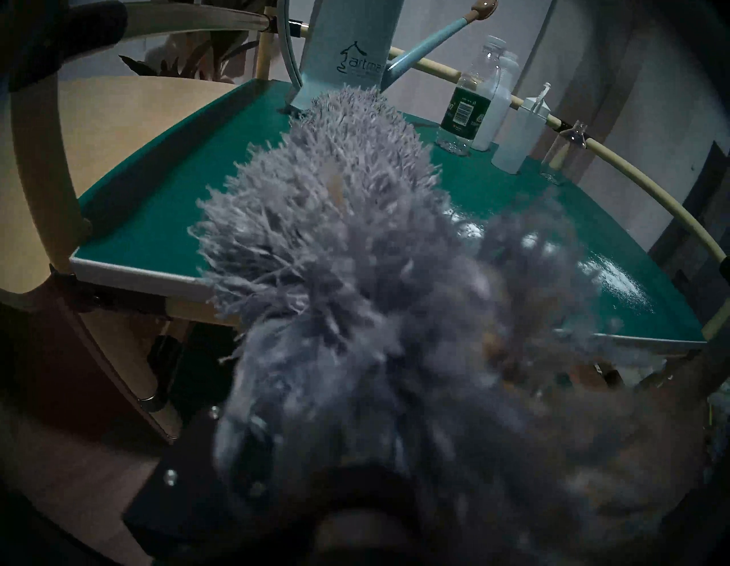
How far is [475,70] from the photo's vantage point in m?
0.363

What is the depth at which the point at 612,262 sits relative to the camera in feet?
1.065

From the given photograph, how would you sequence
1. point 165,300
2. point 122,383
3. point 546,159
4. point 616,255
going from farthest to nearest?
point 546,159, point 616,255, point 122,383, point 165,300

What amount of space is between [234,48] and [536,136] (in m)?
1.288

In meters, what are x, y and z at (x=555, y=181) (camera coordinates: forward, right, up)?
(0.549, 0.428, 0.216)

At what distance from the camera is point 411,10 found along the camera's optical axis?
3.686 ft

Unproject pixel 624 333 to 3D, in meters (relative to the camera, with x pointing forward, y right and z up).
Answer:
(0.210, 0.240, -0.048)

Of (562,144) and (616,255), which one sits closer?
(616,255)

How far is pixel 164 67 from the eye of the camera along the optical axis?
95.3 centimetres

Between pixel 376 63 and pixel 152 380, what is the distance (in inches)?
17.87

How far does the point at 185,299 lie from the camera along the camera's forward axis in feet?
0.456

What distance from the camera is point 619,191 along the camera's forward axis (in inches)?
66.75

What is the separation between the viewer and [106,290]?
13.4 centimetres

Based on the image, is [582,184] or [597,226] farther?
[582,184]

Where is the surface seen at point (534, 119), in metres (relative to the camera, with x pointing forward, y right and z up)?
(0.402, 0.286, 0.263)

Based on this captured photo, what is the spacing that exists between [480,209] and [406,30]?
1.462 metres

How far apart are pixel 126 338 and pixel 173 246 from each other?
0.421 ft

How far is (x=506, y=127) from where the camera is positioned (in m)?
1.561

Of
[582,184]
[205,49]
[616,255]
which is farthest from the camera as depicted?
[582,184]

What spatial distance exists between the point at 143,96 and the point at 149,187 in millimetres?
381

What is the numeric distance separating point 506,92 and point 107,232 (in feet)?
2.021

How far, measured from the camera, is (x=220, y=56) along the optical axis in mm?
1013

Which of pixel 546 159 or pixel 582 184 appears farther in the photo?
pixel 582 184
